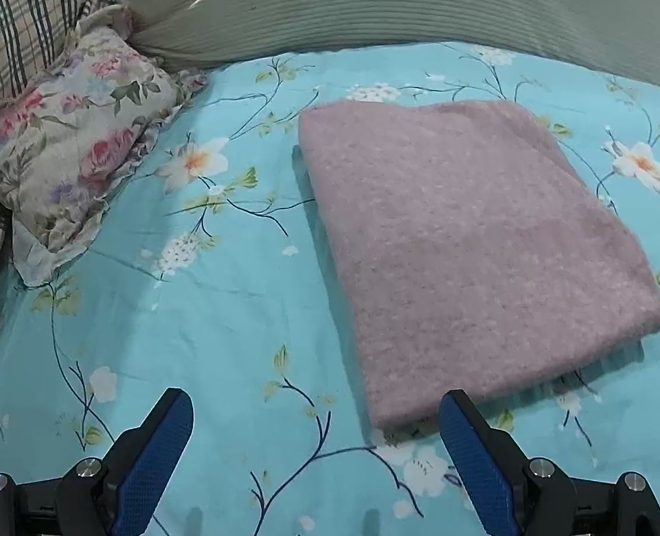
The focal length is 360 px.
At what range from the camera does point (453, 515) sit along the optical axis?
148mm

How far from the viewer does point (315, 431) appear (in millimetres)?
192

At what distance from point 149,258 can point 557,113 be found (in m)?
0.526

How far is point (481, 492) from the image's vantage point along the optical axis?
0.238ft

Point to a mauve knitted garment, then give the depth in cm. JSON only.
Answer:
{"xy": [470, 247], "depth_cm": 21.4}

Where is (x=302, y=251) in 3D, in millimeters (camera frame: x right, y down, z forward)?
(-22, -13, 287)

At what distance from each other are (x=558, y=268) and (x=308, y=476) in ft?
0.658

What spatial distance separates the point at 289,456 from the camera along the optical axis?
0.601 feet

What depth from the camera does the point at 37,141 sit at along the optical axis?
1.010ft

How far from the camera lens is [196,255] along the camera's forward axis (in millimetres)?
300

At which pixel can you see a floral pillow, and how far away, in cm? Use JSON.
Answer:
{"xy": [76, 147], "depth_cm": 34.8}

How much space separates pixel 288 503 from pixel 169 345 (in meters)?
0.143

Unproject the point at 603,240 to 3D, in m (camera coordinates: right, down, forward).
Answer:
(0.199, -0.024, 0.208)

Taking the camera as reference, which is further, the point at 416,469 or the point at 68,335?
the point at 68,335

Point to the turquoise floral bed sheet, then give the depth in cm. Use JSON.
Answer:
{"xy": [217, 312], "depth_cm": 25.9}

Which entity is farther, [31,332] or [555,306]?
[31,332]

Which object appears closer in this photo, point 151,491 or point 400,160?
point 151,491

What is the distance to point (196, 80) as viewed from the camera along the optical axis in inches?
20.94

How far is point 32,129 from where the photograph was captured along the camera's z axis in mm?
302

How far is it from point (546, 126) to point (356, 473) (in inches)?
17.40
